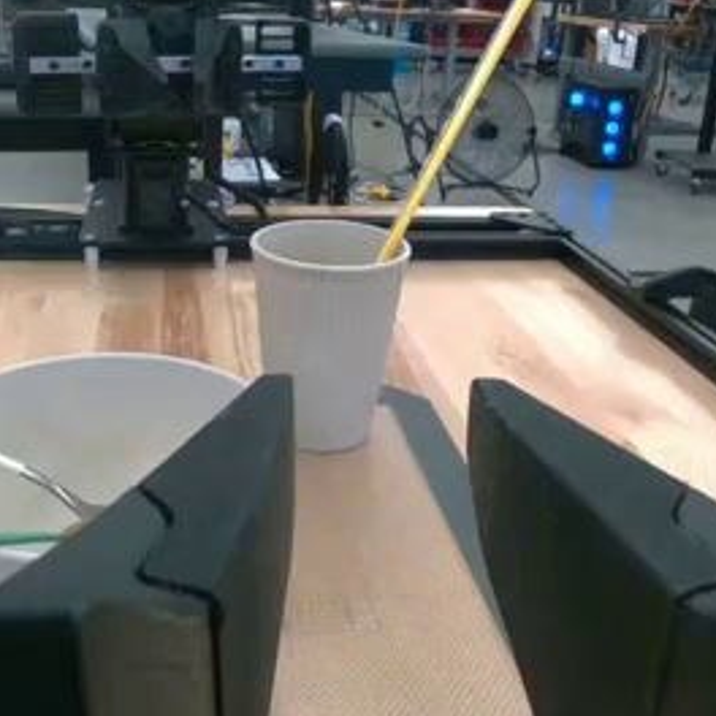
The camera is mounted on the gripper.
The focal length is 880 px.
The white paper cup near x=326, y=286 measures 67mm across.
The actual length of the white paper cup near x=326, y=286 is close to 126mm.
